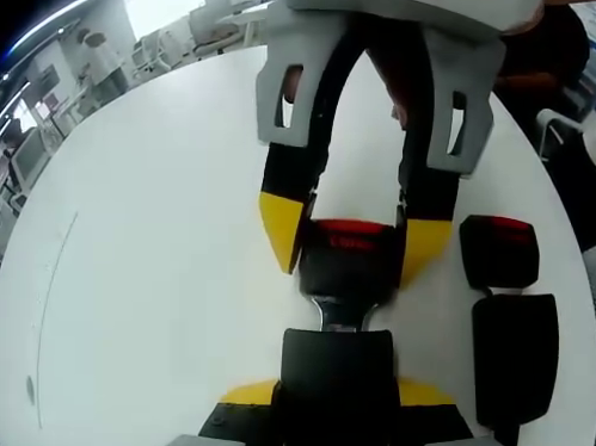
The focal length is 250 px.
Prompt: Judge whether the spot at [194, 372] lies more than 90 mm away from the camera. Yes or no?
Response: yes

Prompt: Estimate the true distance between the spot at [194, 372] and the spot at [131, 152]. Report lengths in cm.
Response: 27.6 cm

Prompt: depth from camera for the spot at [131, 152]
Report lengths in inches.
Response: 10.5 in

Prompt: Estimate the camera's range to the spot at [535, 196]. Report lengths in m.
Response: 0.157 m

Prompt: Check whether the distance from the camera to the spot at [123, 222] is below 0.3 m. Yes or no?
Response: yes

